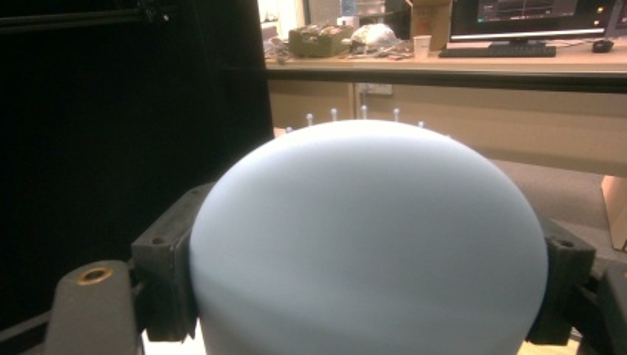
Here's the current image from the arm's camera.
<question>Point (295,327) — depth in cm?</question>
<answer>6.4</answer>
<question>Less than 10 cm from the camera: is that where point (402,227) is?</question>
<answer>yes</answer>
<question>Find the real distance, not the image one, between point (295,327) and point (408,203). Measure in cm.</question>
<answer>3.4</answer>
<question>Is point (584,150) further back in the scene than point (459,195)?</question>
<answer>yes</answer>
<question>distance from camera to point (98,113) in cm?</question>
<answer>109.4</answer>
